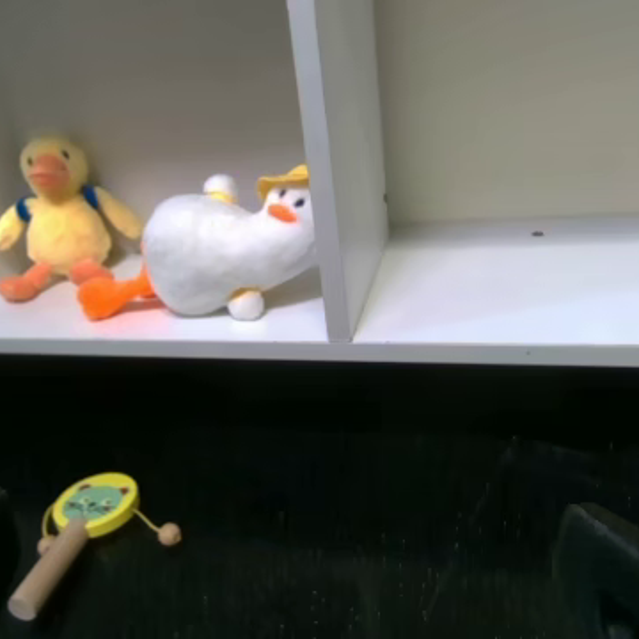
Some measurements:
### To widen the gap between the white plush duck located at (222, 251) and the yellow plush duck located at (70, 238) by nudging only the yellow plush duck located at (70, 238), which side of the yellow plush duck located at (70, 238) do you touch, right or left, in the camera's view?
right

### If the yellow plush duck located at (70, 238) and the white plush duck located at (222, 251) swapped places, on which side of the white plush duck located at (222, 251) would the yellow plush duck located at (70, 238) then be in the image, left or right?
right

